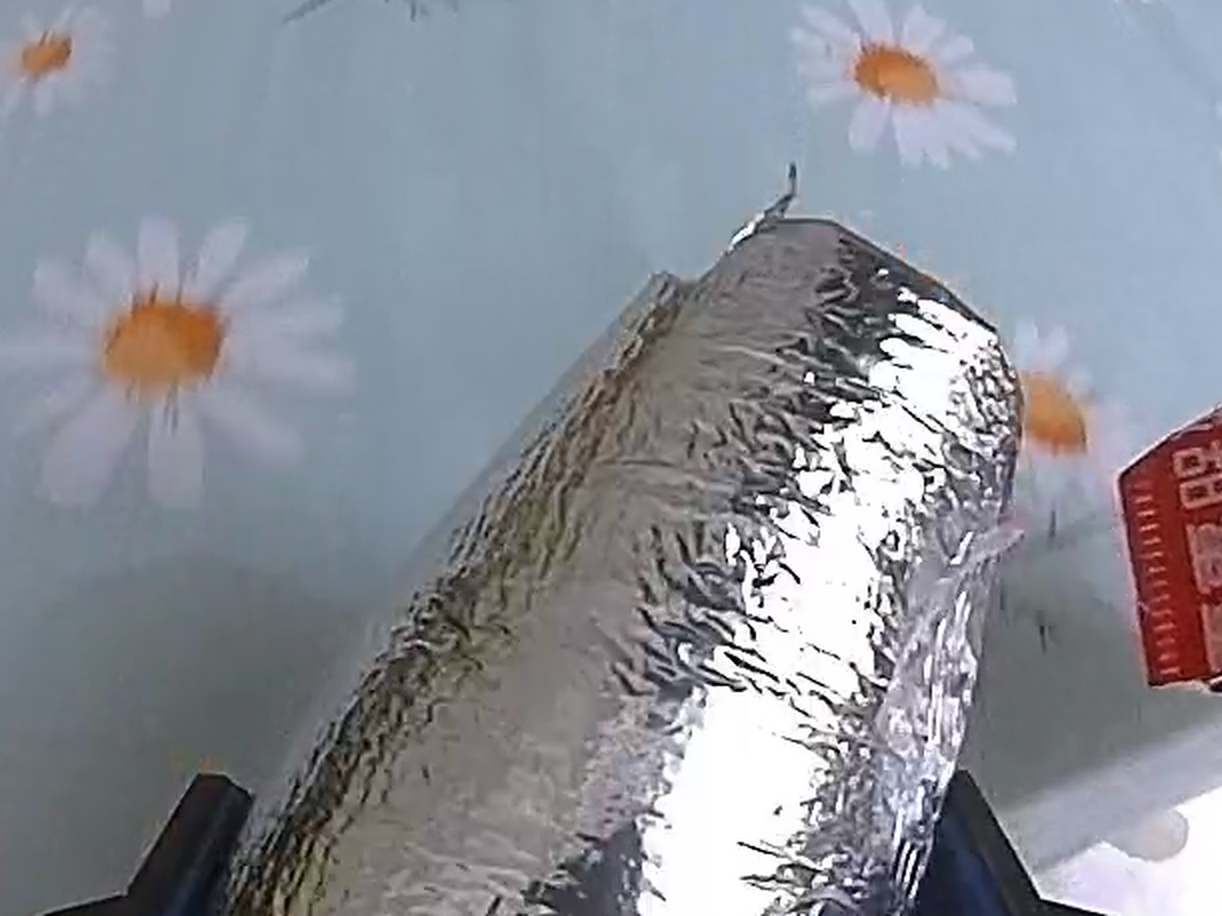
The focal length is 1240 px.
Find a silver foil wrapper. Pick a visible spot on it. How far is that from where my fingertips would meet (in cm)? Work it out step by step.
Where the fingertips would meet: pixel (587, 814), depth ≈ 13.1 cm
Silver foil wrapper: pixel (579, 901), depth ≈ 8.1 cm
Ahead = object depth - fingertip depth = 8.1 - 13.1 = -5.0 cm
Right of the fingertips ≈ 0.0 cm
Down from the fingertips ≈ -0.7 cm
Total distance = sqrt(ahead^2 + right^2 + down^2) = sqrt((-5.0)^2 + 0.0^2 + (-0.7)^2) = 5.0 cm
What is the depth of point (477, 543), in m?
0.101
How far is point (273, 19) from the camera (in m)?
0.267
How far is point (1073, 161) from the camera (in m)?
0.285
